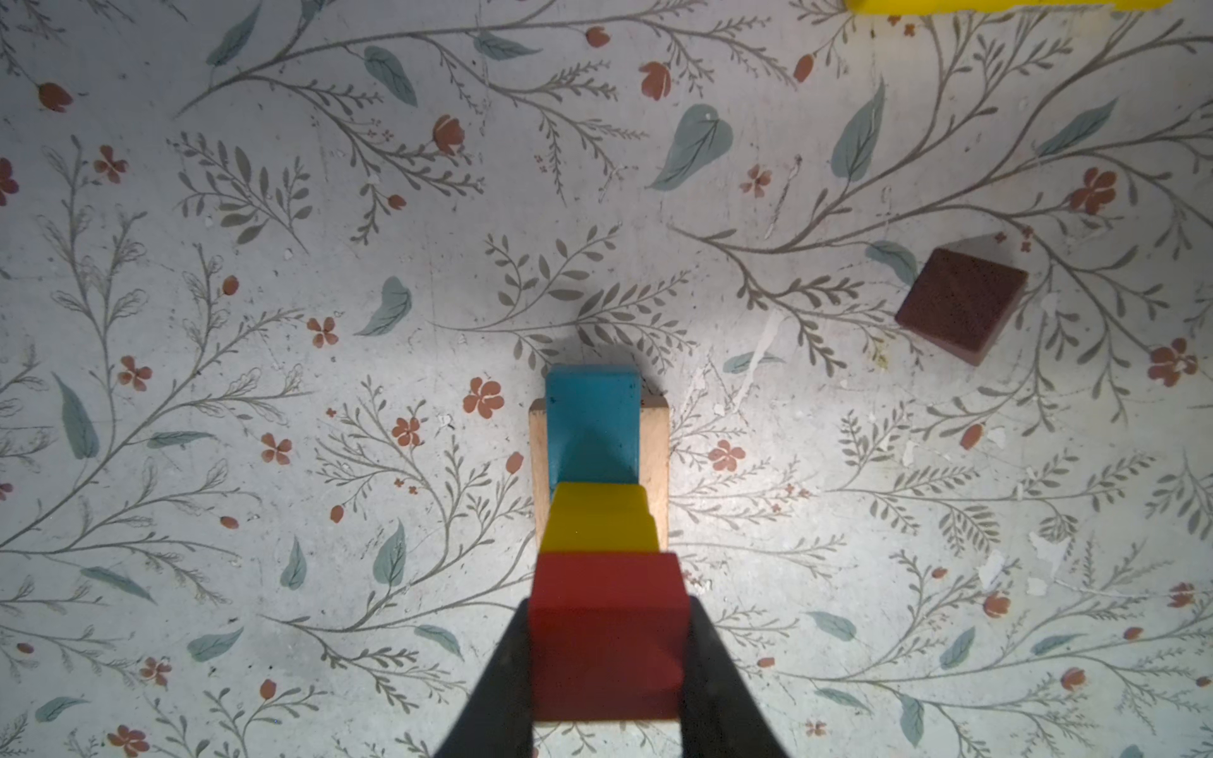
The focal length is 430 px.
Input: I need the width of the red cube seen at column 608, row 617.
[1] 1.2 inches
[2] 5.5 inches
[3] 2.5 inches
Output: 1
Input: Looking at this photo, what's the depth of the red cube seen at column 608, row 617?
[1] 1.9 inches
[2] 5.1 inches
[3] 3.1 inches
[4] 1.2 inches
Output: 3
